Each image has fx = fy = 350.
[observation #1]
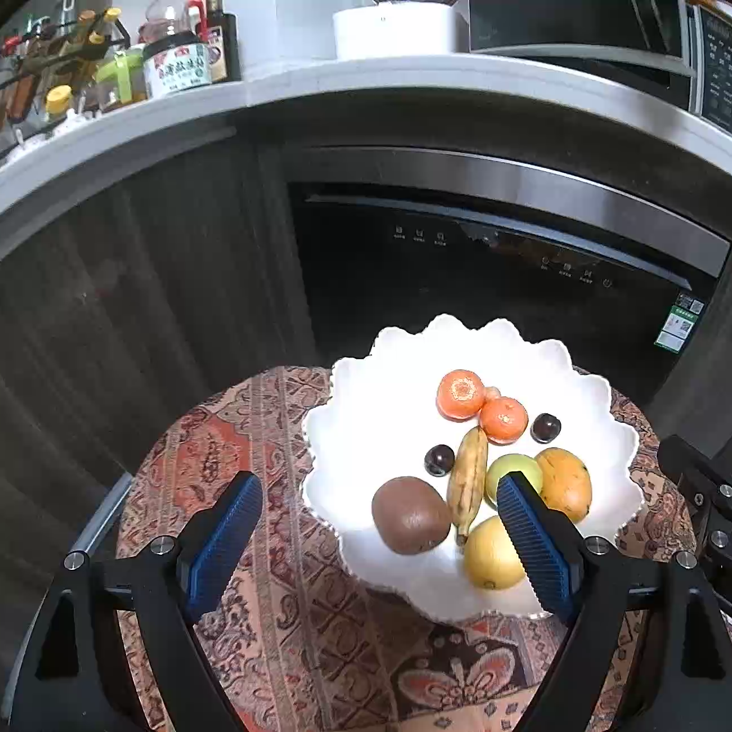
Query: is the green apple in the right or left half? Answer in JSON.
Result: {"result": "right"}
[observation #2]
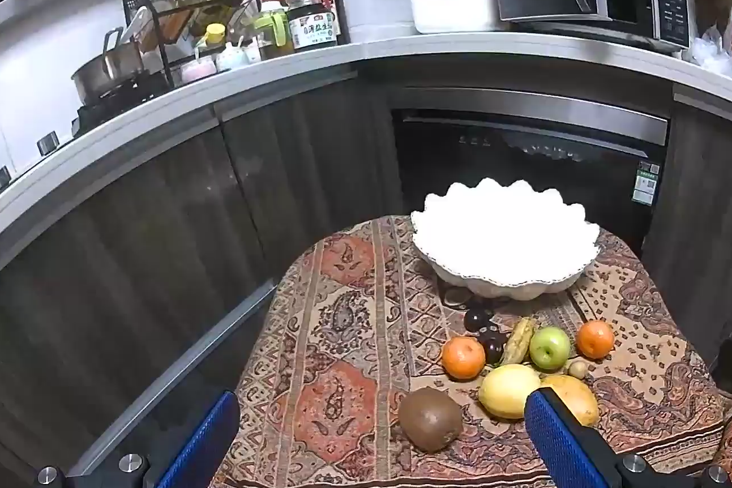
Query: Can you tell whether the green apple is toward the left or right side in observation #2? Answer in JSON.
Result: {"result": "right"}
